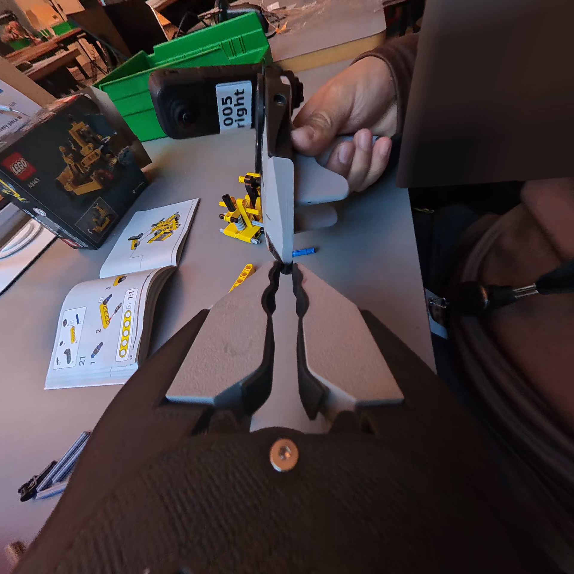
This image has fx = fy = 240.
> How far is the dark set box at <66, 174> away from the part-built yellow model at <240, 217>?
22.0 centimetres
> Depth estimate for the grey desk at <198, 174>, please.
36.9 centimetres
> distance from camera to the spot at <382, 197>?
24.6 centimetres
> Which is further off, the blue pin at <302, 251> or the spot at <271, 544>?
the blue pin at <302, 251>
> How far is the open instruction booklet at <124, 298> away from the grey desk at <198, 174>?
23.8 centimetres
